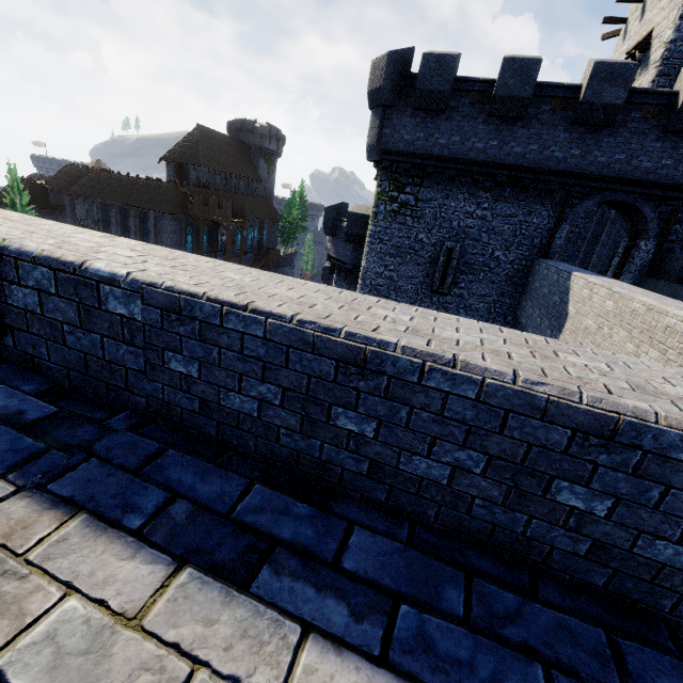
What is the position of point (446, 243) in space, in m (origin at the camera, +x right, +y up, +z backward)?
(4.85, 4.51, -15.76)

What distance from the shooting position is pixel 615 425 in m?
1.47

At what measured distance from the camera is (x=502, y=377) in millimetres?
1588

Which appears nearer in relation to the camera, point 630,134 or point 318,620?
point 318,620

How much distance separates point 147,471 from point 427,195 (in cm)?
1634

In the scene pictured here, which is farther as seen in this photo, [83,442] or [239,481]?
[83,442]

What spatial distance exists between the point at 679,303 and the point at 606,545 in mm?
6476

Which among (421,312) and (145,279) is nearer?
(145,279)

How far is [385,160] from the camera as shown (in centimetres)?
1545

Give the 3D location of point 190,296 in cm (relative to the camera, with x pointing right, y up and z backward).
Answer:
(-89, 27, -201)

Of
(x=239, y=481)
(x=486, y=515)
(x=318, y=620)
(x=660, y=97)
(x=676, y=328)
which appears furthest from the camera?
(x=660, y=97)

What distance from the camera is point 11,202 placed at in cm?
4188

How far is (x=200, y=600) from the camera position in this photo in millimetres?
1425

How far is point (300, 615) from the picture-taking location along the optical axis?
4.74ft

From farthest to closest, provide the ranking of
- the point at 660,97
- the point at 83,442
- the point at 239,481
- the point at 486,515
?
1. the point at 660,97
2. the point at 83,442
3. the point at 239,481
4. the point at 486,515

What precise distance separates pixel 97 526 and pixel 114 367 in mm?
1105

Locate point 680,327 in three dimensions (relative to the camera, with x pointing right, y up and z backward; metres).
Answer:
(4.77, 0.20, -4.81)

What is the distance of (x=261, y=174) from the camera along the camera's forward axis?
199 ft

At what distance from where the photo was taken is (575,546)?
1688 millimetres

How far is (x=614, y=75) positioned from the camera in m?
11.8

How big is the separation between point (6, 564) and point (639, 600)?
9.52 feet

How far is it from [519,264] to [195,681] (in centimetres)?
1706

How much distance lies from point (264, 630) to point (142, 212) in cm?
4940
